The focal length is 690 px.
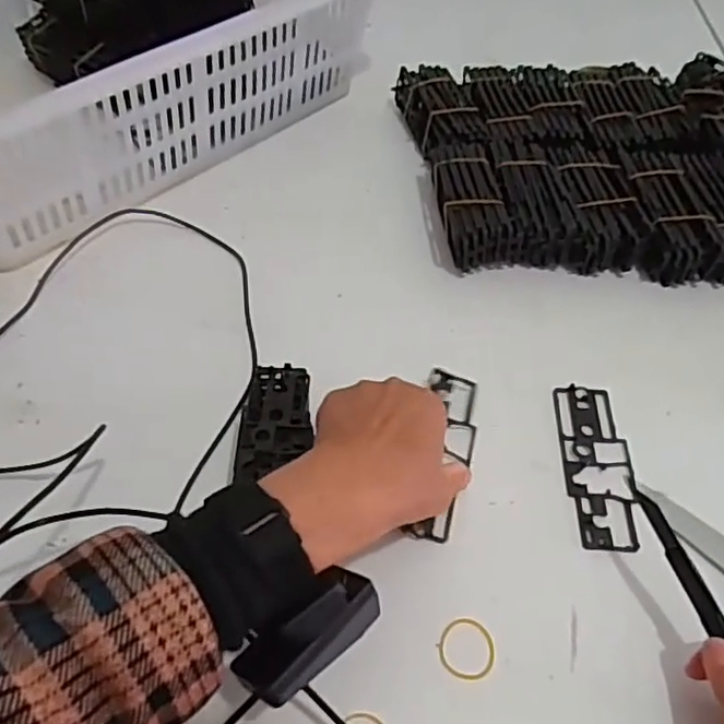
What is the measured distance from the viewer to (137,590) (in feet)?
0.877

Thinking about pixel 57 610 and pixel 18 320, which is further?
pixel 18 320

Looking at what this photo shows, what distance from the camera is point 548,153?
61.8 centimetres

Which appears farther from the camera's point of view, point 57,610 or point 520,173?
point 520,173

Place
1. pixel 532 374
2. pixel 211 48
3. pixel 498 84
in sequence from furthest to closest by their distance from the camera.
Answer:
pixel 498 84, pixel 211 48, pixel 532 374

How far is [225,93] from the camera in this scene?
0.608m

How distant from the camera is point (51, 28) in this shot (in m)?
0.717

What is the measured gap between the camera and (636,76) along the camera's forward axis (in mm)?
699

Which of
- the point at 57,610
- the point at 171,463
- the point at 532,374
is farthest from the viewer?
the point at 532,374

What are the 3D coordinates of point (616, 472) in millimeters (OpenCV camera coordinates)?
(168, 73, 459)

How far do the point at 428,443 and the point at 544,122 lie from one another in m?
0.394

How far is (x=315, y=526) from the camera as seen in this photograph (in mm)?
313

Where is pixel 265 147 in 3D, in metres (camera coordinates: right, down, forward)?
(-0.097, -0.216, 0.701)

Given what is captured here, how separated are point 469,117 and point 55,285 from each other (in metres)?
0.394

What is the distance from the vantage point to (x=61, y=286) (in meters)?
0.554

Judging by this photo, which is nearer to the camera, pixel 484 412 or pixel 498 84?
pixel 484 412

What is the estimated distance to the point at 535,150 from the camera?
0.621 meters

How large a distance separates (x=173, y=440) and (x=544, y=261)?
33.1cm

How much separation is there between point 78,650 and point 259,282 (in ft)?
1.152

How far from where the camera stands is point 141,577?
0.271 metres

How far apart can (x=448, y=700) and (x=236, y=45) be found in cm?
51.6

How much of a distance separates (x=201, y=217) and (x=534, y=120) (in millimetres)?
320

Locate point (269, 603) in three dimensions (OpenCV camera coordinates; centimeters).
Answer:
(-4.0, 10.3, 29.7)
